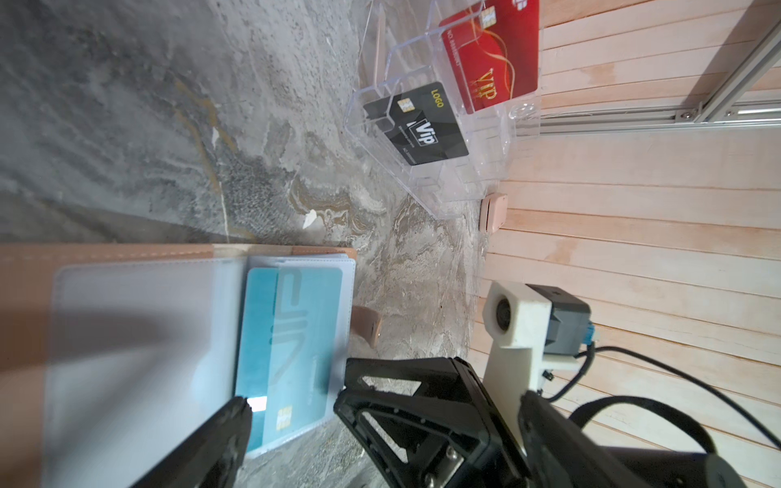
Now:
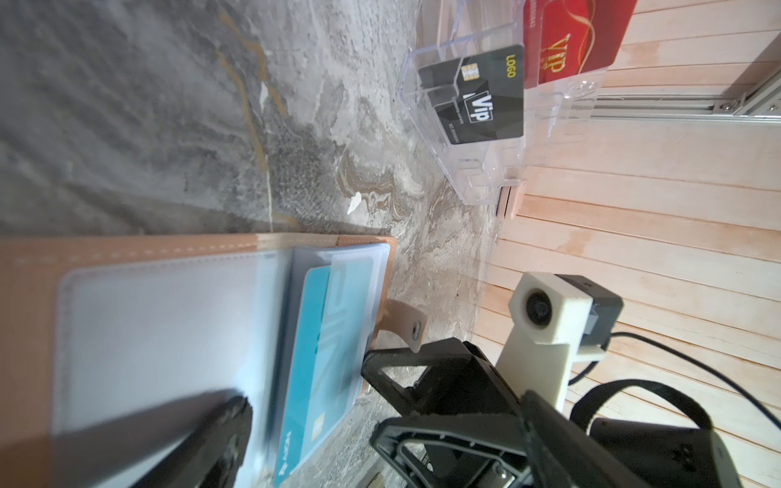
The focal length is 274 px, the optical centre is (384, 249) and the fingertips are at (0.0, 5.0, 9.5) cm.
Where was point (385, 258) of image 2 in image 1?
[347, 267]
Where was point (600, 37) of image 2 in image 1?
[517, 69]
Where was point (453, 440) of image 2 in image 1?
[406, 415]
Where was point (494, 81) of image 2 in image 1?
[428, 111]
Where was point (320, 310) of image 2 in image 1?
[271, 305]
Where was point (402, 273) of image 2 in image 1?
[370, 283]
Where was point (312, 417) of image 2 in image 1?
[275, 405]
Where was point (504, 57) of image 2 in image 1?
[429, 92]
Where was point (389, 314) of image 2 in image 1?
[354, 318]
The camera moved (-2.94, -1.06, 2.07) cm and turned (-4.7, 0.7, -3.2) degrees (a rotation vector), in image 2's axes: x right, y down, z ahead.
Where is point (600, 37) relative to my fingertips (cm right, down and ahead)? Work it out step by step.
Match in image 1: (517, 69)
Lens distortion: small
Without the rotation = (517, 69) rotated by (4.7, -0.7, 3.2) degrees = (532, 44)
Disparity in x = 532 - 600 = -68 px
Pixels from centre = 532 - 384 = 148 px
Depth = (focal length * move right - pixels from centre * move ahead) / disparity = (274 * (-2.94) - 148 * 2.07) / (-68) = (-805.56 - 306.36) / (-68) = -1111.92 / (-68) = 16.4 cm
Right of the camera ~ 13.0 cm
Down from the camera ~ -12.0 cm
From the fingertips = (right, down, depth) - fingertips = (13.0, -12.0, 16.4) - (0.0, 5.0, 9.5) = (13.0, -17.0, 6.9) cm
Between the fingers? no
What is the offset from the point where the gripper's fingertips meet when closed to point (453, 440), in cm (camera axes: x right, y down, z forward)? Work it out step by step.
Match in image 1: (406, 415)
Lens distortion: small
Without the rotation = (406, 415) rotated by (4.7, -0.7, 3.2) degrees = (393, 386)
Disparity in x = 393 - 453 = -60 px
Pixels from centre = 393 - 384 = 9 px
Depth = (focal length * move right - pixels from centre * move ahead) / disparity = (274 * (-2.94) - 9 * 2.07) / (-60) = (-805.56 - 18.63) / (-60) = -824.19 / (-60) = 13.7 cm
Right of the camera ~ 3.5 cm
Down from the camera ~ 8.9 cm
From the fingertips = (right, down, depth) - fingertips = (3.5, 8.9, 13.7) - (0.0, 5.0, 9.5) = (3.5, 3.9, 4.2) cm
Between the fingers? no
